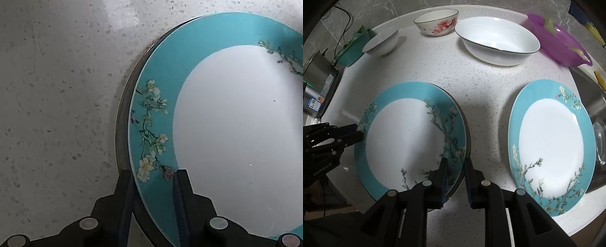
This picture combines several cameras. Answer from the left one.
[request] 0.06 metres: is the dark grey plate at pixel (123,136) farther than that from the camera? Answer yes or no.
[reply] Yes
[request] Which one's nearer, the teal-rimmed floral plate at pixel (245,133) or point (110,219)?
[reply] point (110,219)
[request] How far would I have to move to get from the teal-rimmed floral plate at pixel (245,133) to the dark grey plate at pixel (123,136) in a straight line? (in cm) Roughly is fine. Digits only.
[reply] 8
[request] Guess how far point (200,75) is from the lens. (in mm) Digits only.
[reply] 150
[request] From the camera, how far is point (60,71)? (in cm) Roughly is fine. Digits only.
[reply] 15
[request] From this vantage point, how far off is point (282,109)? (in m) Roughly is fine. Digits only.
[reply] 0.15
